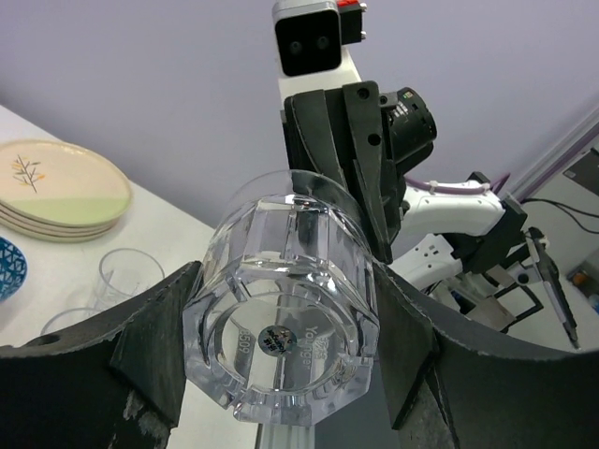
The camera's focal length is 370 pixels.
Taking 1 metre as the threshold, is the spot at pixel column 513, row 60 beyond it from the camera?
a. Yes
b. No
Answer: b
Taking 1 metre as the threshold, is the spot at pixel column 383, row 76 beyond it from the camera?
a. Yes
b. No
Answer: b
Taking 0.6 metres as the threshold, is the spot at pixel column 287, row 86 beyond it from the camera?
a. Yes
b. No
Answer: b
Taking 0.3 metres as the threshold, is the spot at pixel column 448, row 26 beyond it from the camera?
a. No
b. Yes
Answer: b
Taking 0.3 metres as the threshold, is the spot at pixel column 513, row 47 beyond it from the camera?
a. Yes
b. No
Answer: a
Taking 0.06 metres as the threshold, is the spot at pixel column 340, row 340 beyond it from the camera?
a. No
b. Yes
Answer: b
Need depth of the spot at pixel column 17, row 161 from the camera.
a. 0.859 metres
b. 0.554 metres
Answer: b
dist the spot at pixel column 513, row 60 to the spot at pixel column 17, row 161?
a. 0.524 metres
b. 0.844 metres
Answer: b
